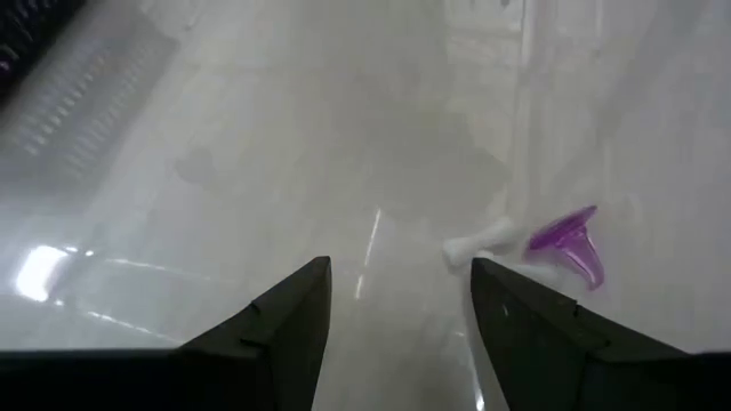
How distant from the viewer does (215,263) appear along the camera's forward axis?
128 mm

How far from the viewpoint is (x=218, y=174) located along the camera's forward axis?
147mm

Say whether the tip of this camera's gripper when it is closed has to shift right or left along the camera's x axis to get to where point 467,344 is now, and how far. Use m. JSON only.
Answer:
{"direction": "right", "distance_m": 0.019}

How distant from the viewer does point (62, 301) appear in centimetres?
12.8

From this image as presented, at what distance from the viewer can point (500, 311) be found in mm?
86

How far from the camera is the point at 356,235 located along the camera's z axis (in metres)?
0.127

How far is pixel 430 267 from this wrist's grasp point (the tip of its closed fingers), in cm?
1.4

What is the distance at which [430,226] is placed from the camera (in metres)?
0.126

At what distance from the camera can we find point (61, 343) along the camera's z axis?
121mm

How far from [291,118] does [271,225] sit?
0.050 metres

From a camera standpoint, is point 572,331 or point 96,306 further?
point 96,306

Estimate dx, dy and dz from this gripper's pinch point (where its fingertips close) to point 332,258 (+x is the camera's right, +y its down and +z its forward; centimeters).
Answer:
(-2.2, -0.2, 1.5)

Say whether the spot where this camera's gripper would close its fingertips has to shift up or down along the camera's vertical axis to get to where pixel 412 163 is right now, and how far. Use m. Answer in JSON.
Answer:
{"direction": "up", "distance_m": 0.036}

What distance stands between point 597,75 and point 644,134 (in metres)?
0.032

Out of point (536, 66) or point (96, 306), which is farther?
point (536, 66)

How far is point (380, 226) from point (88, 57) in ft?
0.610

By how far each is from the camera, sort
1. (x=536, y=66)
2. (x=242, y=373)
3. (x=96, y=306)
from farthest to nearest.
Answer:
1. (x=536, y=66)
2. (x=96, y=306)
3. (x=242, y=373)

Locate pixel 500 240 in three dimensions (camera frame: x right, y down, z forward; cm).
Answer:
(4.3, 1.0, 12.1)

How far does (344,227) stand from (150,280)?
7.0 centimetres

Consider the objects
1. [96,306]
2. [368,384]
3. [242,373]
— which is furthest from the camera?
[96,306]

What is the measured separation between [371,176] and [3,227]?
5.80 inches

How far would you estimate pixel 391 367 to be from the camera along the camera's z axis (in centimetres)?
10.7

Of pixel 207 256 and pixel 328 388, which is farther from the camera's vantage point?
pixel 207 256

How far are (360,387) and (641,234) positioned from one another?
0.100 m

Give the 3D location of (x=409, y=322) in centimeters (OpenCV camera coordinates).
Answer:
(1.2, 3.4, 11.2)

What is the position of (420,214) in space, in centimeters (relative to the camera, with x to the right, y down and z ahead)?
(1.8, 0.2, 12.9)

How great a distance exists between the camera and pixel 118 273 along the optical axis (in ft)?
0.428
